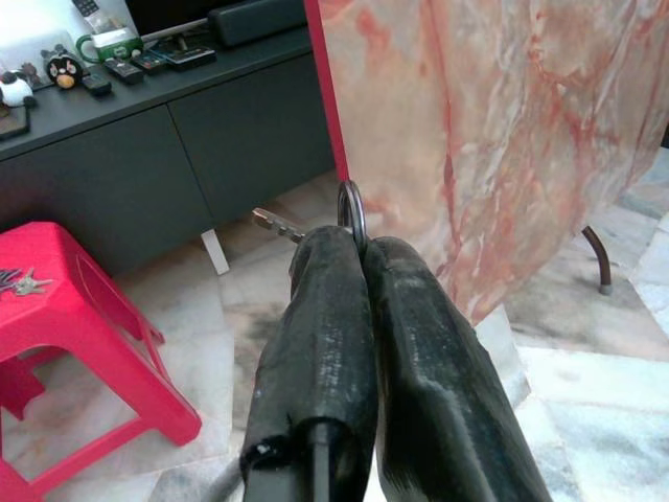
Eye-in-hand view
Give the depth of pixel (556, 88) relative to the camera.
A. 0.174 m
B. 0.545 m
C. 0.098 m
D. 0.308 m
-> B. 0.545 m
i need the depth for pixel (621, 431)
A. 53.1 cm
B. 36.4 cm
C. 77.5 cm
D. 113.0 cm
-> C. 77.5 cm
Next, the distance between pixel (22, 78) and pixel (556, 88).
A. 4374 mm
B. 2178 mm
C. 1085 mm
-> C. 1085 mm
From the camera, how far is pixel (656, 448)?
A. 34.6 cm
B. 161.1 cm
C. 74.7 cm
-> C. 74.7 cm
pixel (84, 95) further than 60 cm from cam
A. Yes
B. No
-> A. Yes
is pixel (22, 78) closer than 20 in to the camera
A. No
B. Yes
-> A. No
